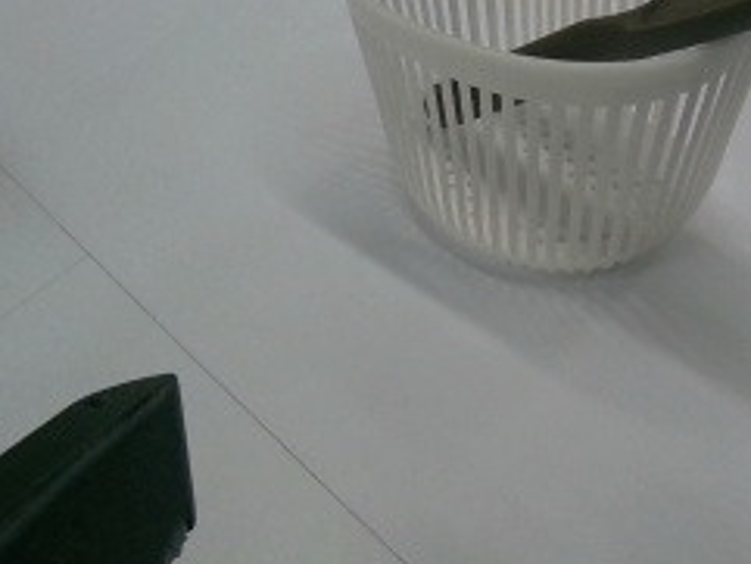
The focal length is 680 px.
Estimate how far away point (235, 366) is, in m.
0.246
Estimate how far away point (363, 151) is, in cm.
29.6
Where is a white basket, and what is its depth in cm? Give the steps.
Location: (559, 179)
Edge pixels: (387, 130), (730, 130)
Size in pixels = 730 - 387 = 343 px
Real size ~ 11.2 cm
Depth = focal length * real size / size in pixels = 680 * 11.2 / 343 = 22.2 cm
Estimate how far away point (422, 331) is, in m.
0.246
